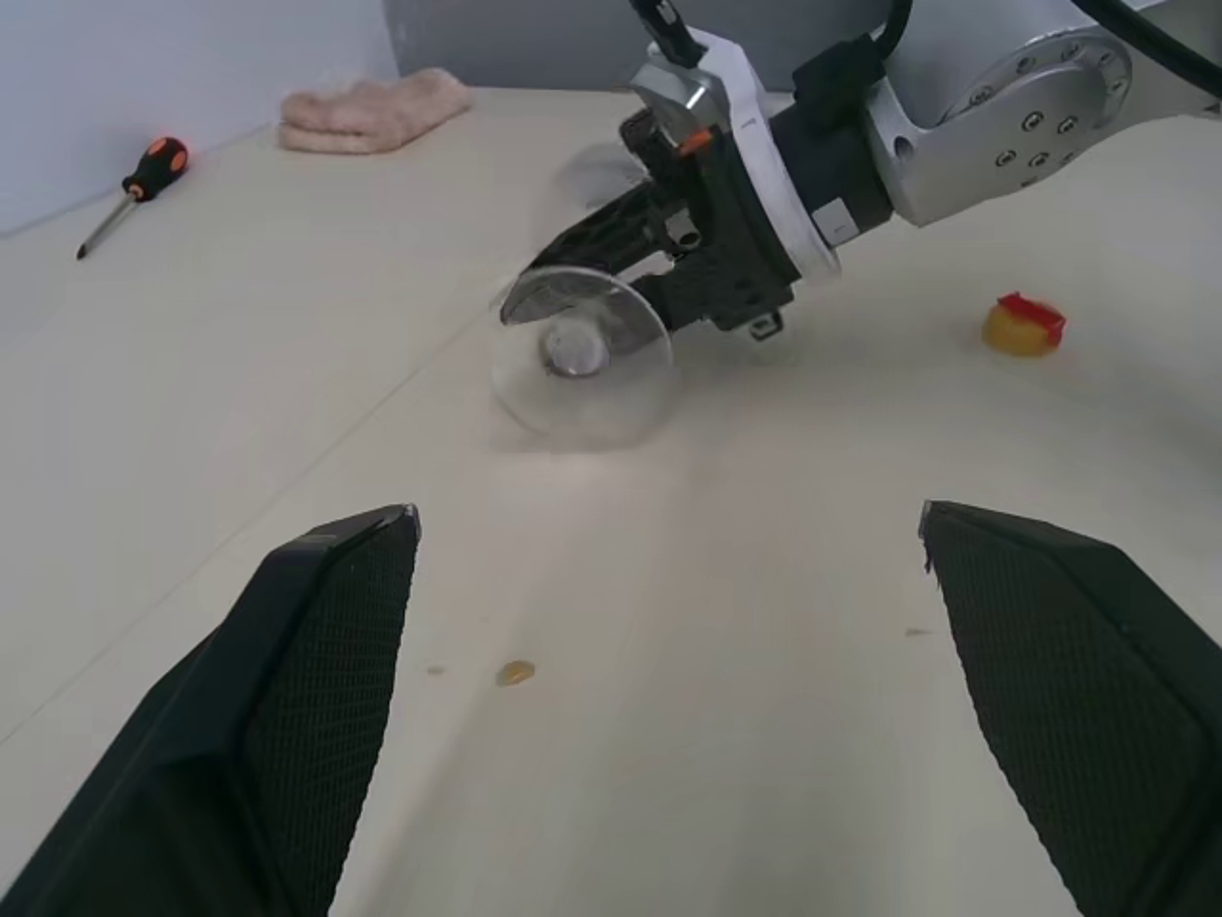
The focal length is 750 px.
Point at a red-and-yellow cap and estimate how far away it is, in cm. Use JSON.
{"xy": [1026, 321], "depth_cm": 30.9}
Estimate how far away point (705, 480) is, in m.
0.270
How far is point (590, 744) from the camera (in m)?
0.196
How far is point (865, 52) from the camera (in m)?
0.224
